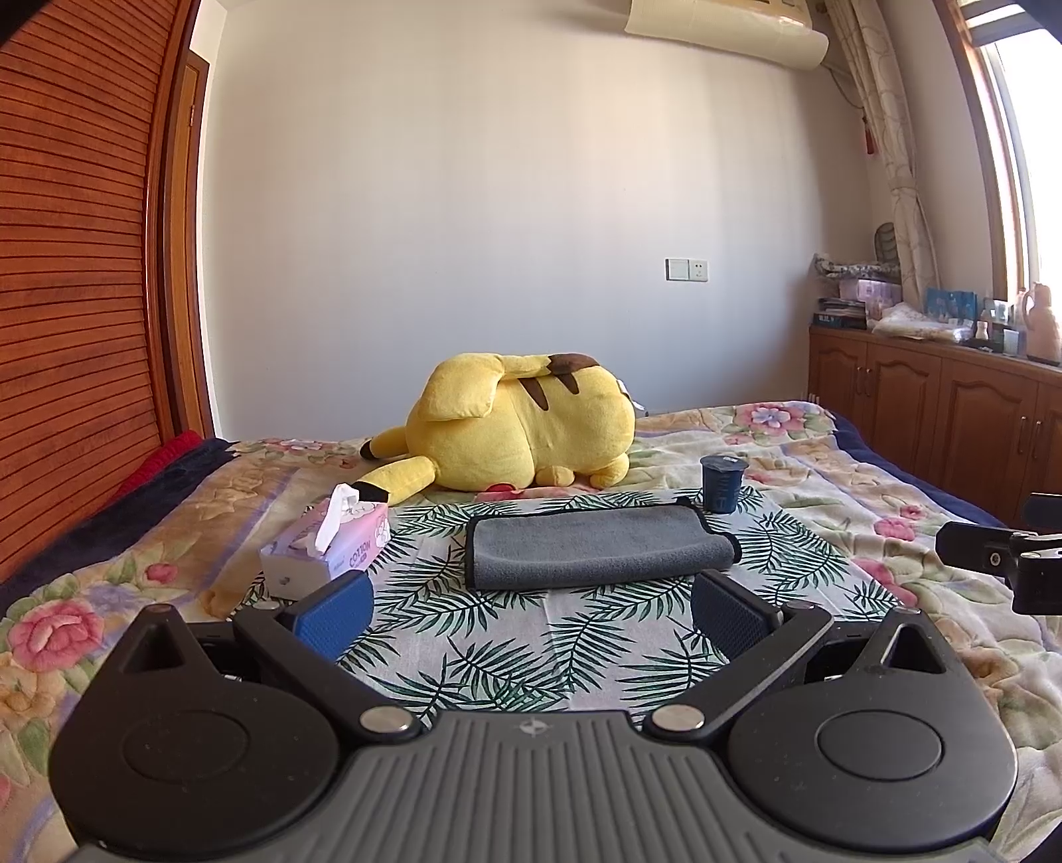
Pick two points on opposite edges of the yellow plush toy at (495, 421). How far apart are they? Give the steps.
Physical span ≈ 21.2 cm
Edges: (491, 354), (500, 484)
Span in pixels = √((500 - 491)² + (484 - 354)²) = 130 px
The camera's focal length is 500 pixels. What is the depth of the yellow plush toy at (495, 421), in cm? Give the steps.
Distance = focal length · physical span / span in pixels = 500 · 21.2 / 130 = 81.5 cm
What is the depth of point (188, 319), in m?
1.474
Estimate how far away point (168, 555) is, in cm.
50.3
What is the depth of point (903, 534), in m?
0.559
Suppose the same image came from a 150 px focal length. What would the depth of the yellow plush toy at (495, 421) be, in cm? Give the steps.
Distance = focal length · physical span / span in pixels = 150 · 21.2 / 130 = 24.5 cm
